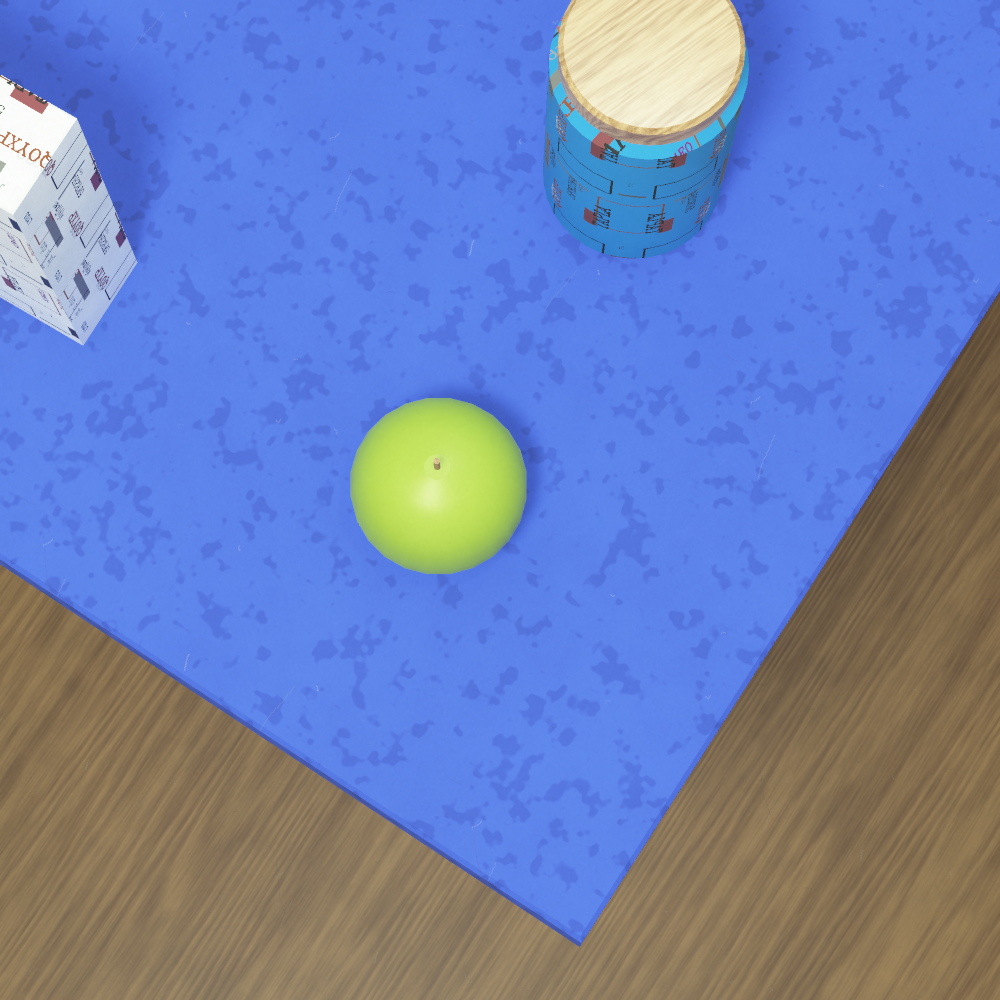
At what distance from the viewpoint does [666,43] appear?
3.300ft

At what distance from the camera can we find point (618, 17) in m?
1.008

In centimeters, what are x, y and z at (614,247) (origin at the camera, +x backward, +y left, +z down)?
(-112.4, -4.7, -10.4)

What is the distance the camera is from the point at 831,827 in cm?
198.2

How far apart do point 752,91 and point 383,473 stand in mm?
245

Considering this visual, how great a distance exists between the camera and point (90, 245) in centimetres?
106.8

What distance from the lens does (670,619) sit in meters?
1.109

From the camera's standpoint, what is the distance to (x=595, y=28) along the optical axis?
100.7 cm

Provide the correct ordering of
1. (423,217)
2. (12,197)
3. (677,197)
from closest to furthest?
1. (12,197)
2. (677,197)
3. (423,217)

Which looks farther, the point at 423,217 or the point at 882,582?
the point at 882,582

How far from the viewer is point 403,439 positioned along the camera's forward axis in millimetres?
1061

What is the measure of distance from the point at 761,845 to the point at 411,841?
255mm

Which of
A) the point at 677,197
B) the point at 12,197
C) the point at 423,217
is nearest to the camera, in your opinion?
the point at 12,197

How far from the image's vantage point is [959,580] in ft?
6.635

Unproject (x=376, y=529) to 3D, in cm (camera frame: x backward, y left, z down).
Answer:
(-106.8, 4.9, 1.2)

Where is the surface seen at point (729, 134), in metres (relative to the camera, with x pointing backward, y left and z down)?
(-1.040, -0.088, -0.140)

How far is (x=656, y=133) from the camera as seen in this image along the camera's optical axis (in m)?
1.000

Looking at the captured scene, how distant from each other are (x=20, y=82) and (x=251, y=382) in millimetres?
166

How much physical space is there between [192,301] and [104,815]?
0.915m

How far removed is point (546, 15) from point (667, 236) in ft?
0.402

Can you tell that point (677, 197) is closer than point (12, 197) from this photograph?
No

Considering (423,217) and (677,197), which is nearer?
(677,197)

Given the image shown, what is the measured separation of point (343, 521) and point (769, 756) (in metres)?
0.932
